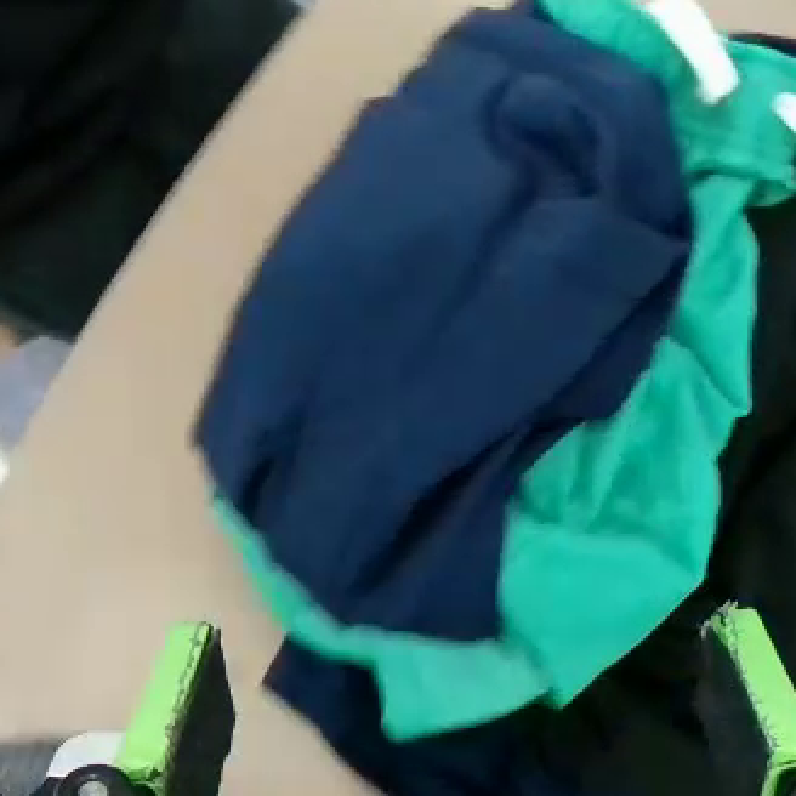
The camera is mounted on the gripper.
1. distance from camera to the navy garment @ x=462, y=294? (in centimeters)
27.1
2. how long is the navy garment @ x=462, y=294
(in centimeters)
20.5
